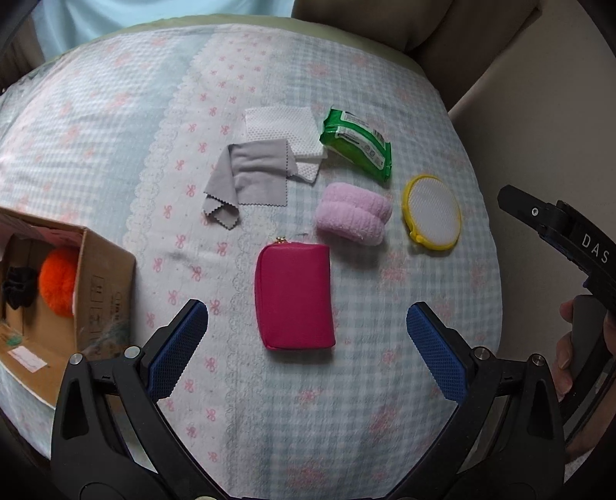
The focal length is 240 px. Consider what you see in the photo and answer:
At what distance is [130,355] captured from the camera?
61mm

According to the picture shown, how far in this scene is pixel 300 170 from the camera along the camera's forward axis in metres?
0.275

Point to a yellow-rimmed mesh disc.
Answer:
(431, 211)

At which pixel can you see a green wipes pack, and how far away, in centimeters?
(356, 142), 26.9 centimeters

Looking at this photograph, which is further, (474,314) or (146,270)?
(474,314)

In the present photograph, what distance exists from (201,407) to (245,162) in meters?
0.282

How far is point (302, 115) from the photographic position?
12.08 inches

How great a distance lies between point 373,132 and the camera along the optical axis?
28.0cm

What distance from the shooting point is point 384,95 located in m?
0.368

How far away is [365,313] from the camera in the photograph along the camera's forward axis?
24.7 centimetres

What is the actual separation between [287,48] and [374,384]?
0.560 meters

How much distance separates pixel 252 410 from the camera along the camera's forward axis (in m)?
0.191

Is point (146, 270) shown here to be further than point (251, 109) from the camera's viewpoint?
No

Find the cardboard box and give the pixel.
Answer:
(104, 284)

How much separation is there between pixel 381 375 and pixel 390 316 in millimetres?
71

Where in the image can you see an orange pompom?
(58, 280)

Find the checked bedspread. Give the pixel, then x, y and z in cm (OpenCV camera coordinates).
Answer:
(385, 384), at (8.8, 17.1, 22.3)

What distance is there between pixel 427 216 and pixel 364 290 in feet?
0.426

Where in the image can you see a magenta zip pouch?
(295, 296)

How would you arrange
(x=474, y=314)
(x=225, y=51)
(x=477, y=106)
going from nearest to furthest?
(x=474, y=314), (x=225, y=51), (x=477, y=106)

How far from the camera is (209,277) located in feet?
0.741

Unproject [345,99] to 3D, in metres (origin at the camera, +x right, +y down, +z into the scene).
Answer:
(0.061, -0.222, 0.338)

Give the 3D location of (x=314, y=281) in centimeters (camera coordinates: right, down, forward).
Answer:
(0.5, 4.0, 20.6)
